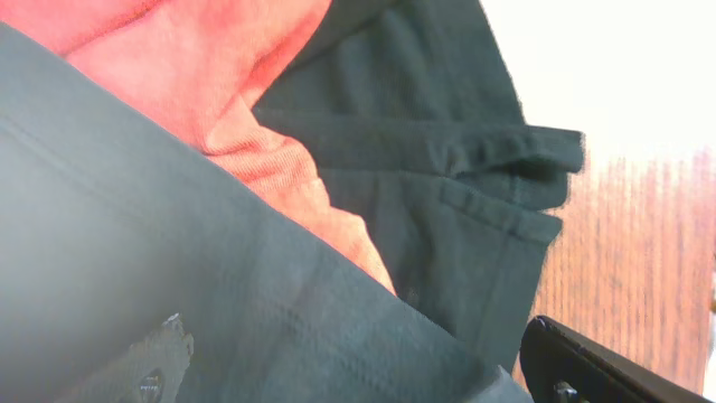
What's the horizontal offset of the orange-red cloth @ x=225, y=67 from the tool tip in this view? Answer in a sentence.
Compared with the fingertips, the orange-red cloth @ x=225, y=67 sits off to the side by 3.5 centimetres left.
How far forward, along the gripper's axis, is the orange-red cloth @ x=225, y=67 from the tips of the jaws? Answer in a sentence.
Along the gripper's pointing direction, the orange-red cloth @ x=225, y=67 lies ahead of the fingertips by 3.0 centimetres.
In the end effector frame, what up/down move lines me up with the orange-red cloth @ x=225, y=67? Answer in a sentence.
In the tool frame, the up-or-down offset from the tool line to the orange-red cloth @ x=225, y=67 is 6.3 centimetres up.
